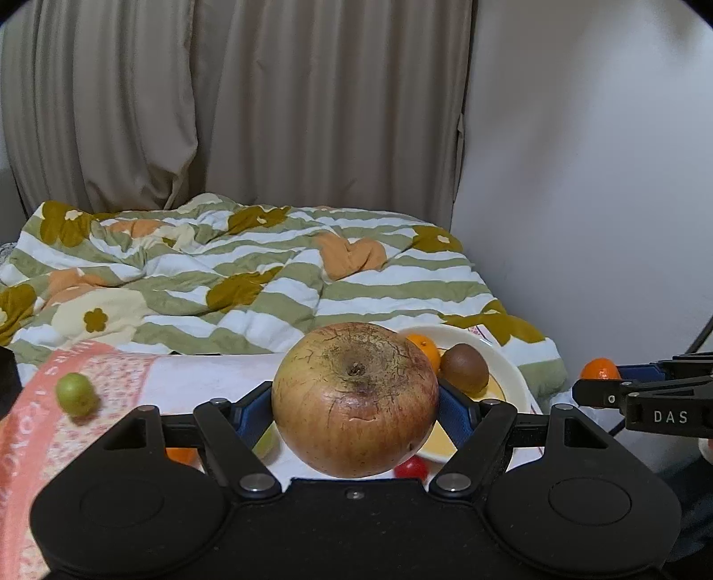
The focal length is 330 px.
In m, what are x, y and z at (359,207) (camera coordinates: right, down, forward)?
(0.017, -0.473, 1.471)

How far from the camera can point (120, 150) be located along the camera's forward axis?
970 mm

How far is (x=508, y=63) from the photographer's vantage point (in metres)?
0.823

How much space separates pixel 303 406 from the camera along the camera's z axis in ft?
0.380

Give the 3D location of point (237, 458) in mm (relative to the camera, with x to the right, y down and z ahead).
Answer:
(-28, 35, 71)

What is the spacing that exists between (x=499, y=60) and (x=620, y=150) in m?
0.630

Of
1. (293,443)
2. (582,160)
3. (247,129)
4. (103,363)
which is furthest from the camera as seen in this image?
(247,129)

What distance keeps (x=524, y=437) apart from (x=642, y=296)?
2.414 ft

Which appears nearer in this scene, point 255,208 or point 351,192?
point 255,208

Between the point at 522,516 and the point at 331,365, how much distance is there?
0.089m

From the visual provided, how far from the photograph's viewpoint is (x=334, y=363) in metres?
0.125

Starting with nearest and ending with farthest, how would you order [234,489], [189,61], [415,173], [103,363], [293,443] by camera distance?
1. [234,489]
2. [293,443]
3. [103,363]
4. [189,61]
5. [415,173]

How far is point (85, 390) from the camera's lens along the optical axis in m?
0.273

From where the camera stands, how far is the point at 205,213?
1.101 m

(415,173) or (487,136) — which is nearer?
(487,136)

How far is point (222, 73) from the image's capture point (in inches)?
37.57

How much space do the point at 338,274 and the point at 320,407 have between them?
0.804 metres

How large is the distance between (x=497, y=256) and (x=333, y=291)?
62.5 cm

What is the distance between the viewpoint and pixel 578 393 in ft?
0.588

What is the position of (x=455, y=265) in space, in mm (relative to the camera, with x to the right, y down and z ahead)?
(303, -141, 983)

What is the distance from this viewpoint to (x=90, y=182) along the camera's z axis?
3.280 feet

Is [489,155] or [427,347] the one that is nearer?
[427,347]

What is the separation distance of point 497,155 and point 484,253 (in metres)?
0.375
